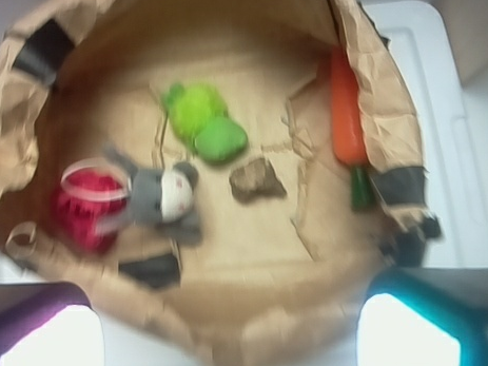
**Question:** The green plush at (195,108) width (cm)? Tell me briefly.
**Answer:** That'd be about 4.4 centimetres.

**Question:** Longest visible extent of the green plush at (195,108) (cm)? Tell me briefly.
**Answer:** Probably 7.5 centimetres.

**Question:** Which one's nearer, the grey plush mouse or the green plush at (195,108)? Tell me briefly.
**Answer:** That would be the grey plush mouse.

